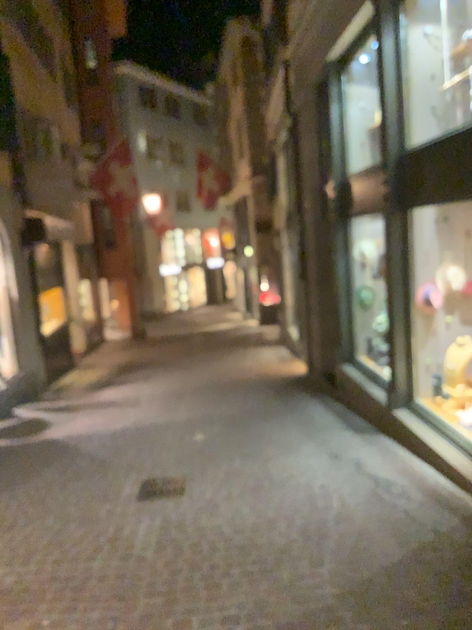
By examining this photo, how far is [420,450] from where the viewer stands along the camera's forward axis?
14.6 ft

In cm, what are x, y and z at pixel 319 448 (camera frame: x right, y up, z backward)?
(76, -126, -486)

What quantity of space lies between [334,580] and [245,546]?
618mm

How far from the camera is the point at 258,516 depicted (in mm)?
3551

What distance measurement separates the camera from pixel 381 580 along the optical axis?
2.70 metres

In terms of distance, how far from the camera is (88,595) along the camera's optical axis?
284 cm

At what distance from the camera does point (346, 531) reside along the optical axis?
3.23 meters

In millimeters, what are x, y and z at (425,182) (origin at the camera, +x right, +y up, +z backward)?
(1475, 975, -4180)

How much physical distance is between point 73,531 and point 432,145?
376 centimetres

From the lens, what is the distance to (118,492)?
422 centimetres

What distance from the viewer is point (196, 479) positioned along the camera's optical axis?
4344 mm

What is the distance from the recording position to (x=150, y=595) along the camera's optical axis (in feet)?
9.16

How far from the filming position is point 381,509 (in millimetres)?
3482

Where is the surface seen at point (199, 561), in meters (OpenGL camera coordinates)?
(-0.20, -1.44, -3.07)
